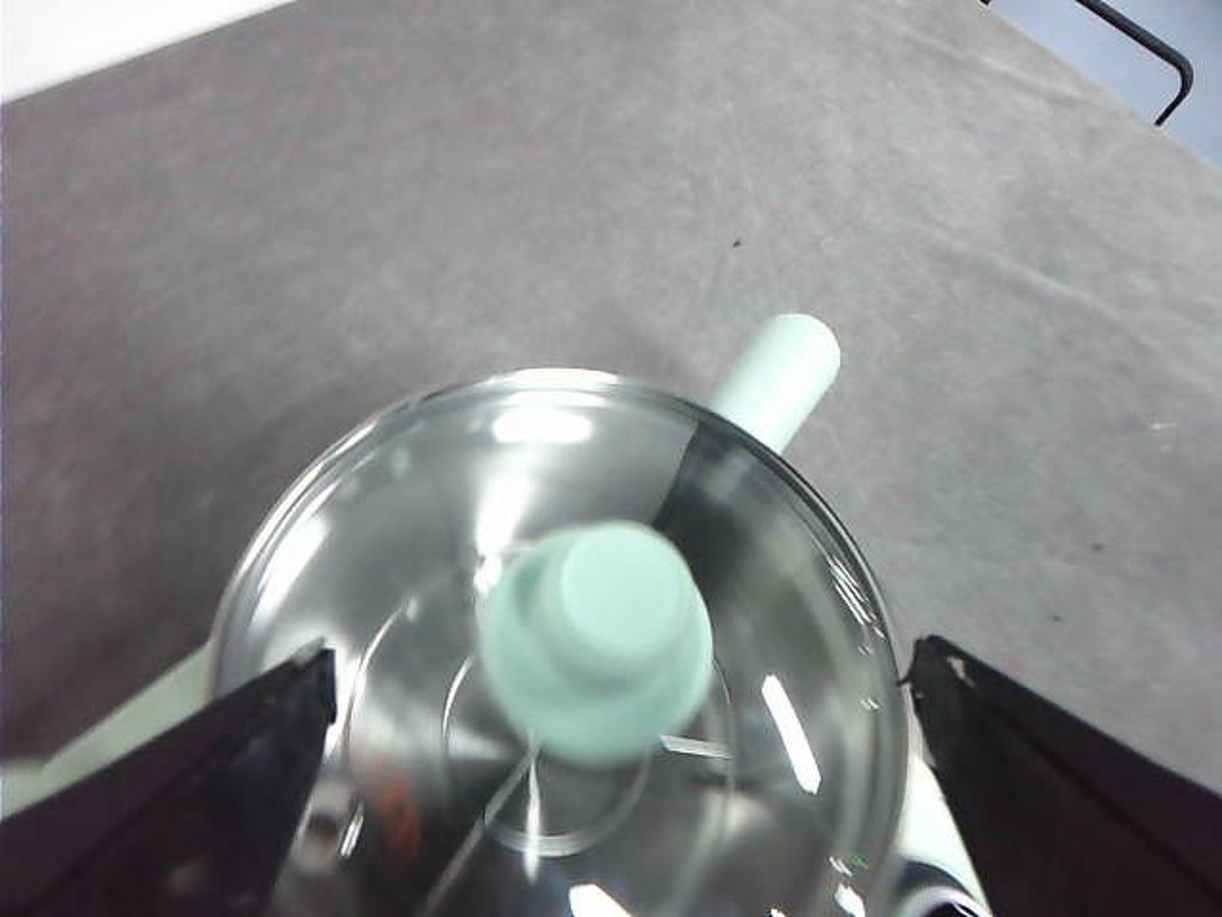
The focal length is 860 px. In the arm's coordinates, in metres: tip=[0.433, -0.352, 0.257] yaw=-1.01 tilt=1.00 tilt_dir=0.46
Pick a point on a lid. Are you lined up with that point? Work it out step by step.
Lid: pixel (556, 652)
Going straight down, the gripper lands at: (565, 831)
Gap right in the image ≈ -0.007 m
Gap up in the image ≈ 0.020 m
Image right, in the arm's axes = (cos(yaw), sin(yaw)) = (cos(-1.01), sin(-1.01)) = (0.532, -0.847)
Image up, in the arm's axes = (-sin(yaw), cos(yaw)) = (0.847, 0.532)
Move = gap right × image right + gap up × image up = -0.007 × (0.532, -0.847) + 0.020 × (0.847, 0.532) = (0.013, 0.017) m
Goal = tip + move = (0.433, -0.352) + (0.013, 0.017) = (0.446, -0.335) m
Length of the move = √(0.013² + 0.017²) = 0.021 m
Lined up (within 0.02 m)? 0.021 ≥ 0.02, so no
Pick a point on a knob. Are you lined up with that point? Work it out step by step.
Knob: pixel (596, 640)
Going straight down, the gripper lands at: (565, 831)
Gap right in the image ≈ -0.001 m
Gap up in the image ≈ 0.019 m
Image right, in the arm's axes = (cos(yaw), sin(yaw)) = (cos(-1.01), sin(-1.01)) = (0.532, -0.847)
Image up, in the arm's axes = (-sin(yaw), cos(yaw)) = (0.847, 0.532)
Move = gap right × image right + gap up × image up = -0.001 × (0.532, -0.847) + 0.019 × (0.847, 0.532) = (0.016, 0.011) m
Goal = tip + move = (0.433, -0.352) + (0.016, 0.011) = (0.449, -0.341) m
Length of the move = √(0.016² + 0.011²) = 0.019 m
Lined up (within 0.02 m)? 0.019 < 0.02, so yes
